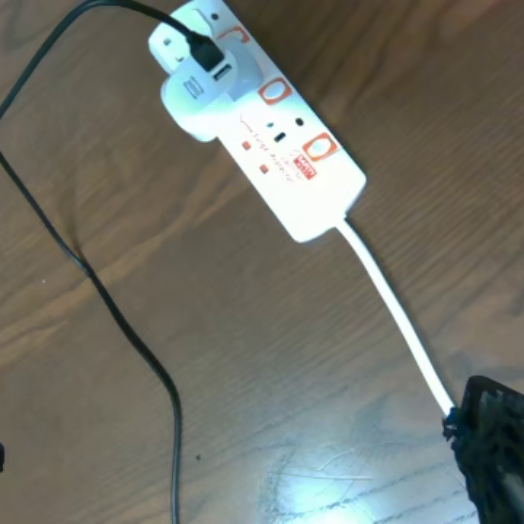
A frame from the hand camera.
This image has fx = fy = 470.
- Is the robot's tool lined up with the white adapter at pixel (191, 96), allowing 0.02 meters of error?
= Nope
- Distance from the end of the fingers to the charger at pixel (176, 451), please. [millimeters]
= 303
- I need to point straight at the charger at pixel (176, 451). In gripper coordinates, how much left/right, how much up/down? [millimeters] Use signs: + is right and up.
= (-23, -223)
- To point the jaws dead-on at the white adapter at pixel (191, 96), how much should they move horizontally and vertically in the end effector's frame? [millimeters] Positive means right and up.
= (-10, 39)
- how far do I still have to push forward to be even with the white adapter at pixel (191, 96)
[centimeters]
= 27.0
